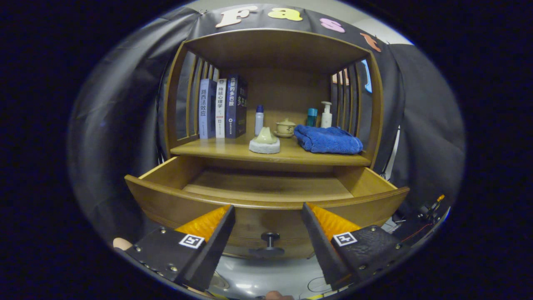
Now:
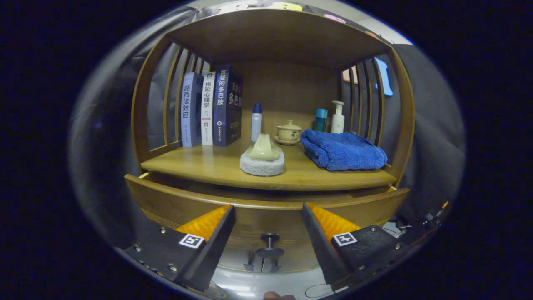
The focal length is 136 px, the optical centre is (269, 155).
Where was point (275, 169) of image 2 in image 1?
[273, 149]
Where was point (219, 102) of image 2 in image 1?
[230, 104]
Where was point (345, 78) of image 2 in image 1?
[334, 81]
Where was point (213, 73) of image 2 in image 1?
[224, 80]
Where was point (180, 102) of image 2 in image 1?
[197, 103]
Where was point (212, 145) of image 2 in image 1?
[224, 138]
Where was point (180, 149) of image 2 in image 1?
[198, 140]
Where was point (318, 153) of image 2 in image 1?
[304, 140]
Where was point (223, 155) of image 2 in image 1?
[234, 144]
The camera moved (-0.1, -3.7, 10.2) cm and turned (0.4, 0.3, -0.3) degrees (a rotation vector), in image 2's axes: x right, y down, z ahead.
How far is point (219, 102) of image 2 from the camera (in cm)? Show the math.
Match in image 1: (230, 104)
Lens distortion: too large to triangulate
Estimated depth ≈ 32.1 cm
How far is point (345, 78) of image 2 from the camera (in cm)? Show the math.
Match in image 1: (334, 81)
Lens distortion: too large to triangulate
Estimated depth ≈ 39.8 cm
